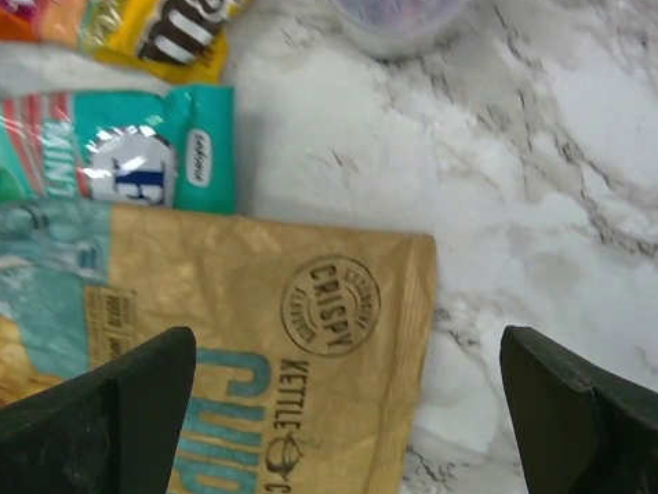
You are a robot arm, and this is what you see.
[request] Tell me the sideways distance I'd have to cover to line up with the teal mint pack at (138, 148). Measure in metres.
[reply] left: 0.084 meters
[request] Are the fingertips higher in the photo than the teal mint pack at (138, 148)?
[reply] no
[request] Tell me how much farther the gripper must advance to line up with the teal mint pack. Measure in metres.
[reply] 0.092 meters
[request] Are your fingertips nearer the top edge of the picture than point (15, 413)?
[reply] yes
